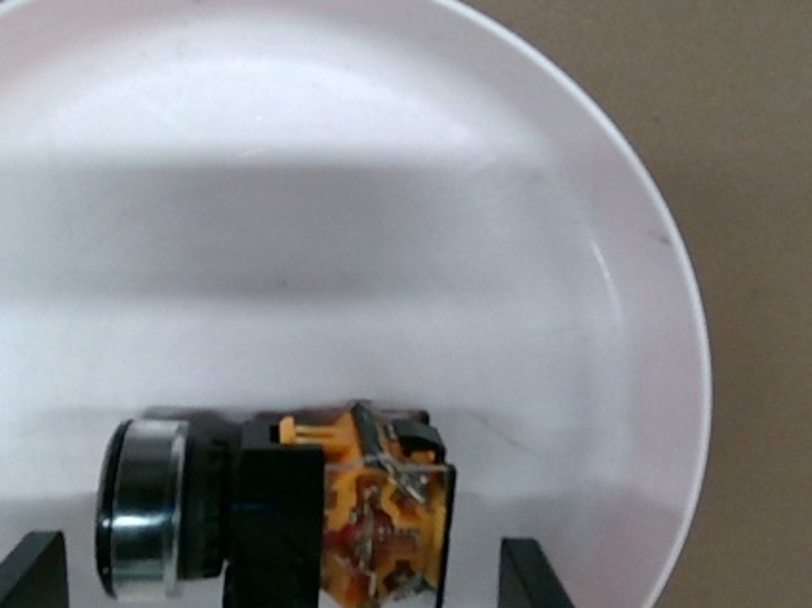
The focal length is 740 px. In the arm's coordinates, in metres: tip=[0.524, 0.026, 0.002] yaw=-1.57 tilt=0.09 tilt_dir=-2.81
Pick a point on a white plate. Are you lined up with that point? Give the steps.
White plate: at (191, 178)
Where the gripper would land: (289, 555)
Error right in the picture ≈ -0.018 m
Error up in the picture ≈ 0.083 m
Picture right, in the arm's axes = (cos(yaw), sin(yaw)) = (cos(-1.57), sin(-1.57)) = (0.001, -1.000)
Picture up, in the arm's axes = (-sin(yaw), cos(yaw)) = (1.000, 0.001)
Move = error right · picture right + error up · picture up = -0.018 · (0.001, -1.000) + 0.083 · (1.000, 0.001) = (0.083, 0.018) m
Target = tip + move = (0.524, 0.026) + (0.083, 0.018) = (0.607, 0.044) m
Distance to move = √(0.083² + 0.018²) = 0.085 m
Lined up (within 0.02 m)? 0.085 ≥ 0.02, so no
